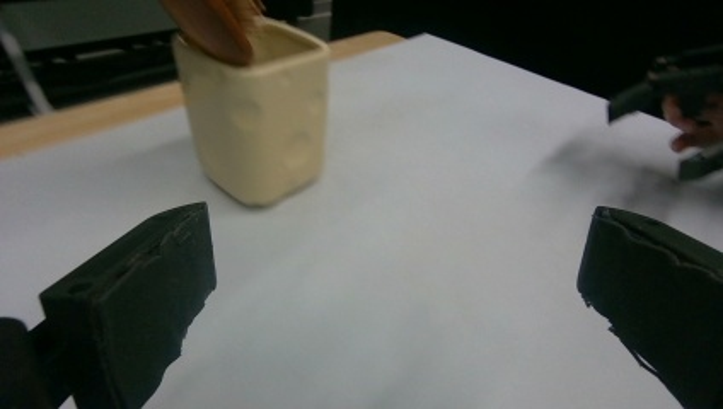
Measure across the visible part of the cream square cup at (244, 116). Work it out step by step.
True size ≈ 9.9 cm
Edges: (190, 127), (325, 100)
Size in pixels = √((325 − 190)² + (127 − 100)²) = 138 px
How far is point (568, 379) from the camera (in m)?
0.211
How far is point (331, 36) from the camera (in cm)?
157.9
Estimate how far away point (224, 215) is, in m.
0.276
